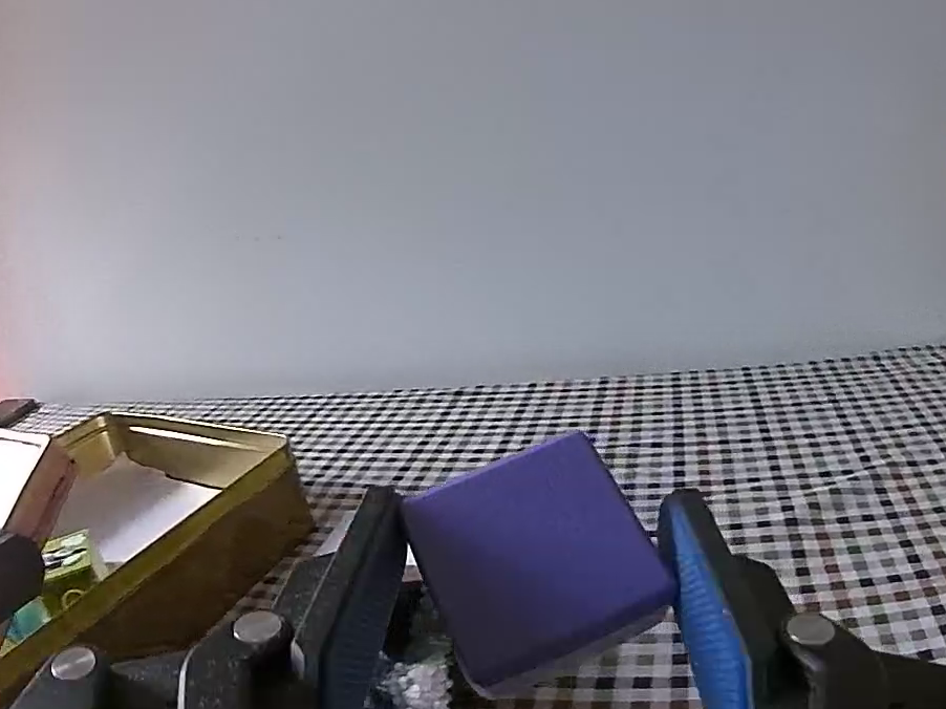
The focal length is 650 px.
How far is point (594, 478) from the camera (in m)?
0.111
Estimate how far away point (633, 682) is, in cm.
20.4
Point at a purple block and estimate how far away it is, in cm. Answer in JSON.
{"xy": [541, 567], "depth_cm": 10.1}
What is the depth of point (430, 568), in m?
0.102
